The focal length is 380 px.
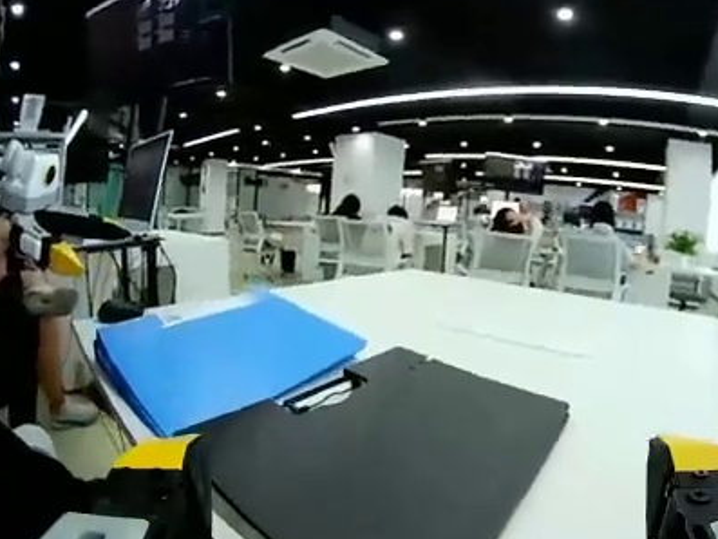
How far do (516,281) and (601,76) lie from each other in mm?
2852

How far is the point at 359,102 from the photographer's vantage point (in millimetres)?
4954

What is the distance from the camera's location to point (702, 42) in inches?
74.65

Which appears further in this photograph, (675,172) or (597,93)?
(675,172)

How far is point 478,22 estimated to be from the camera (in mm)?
2883

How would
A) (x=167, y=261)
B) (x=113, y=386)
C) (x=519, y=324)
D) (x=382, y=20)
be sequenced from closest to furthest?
1. (x=113, y=386)
2. (x=519, y=324)
3. (x=167, y=261)
4. (x=382, y=20)

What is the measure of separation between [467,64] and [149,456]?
4617 millimetres

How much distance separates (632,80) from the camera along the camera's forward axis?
3152mm

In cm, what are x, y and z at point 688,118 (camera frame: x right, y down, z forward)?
(452.0, -222.0, 359.7)

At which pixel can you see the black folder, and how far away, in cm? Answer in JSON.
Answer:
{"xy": [377, 476], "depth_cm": 26.4}

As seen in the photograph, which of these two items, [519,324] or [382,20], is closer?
[519,324]

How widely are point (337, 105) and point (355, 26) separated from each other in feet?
6.60

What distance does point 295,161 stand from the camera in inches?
223.06

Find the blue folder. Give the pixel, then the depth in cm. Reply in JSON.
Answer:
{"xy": [223, 359], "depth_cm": 44.1}

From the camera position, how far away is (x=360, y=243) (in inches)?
131.26

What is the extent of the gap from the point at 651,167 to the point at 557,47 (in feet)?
10.44

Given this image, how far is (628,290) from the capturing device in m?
2.65

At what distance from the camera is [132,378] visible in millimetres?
357

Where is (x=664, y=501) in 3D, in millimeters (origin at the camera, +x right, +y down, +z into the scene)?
(77, 63, 63)
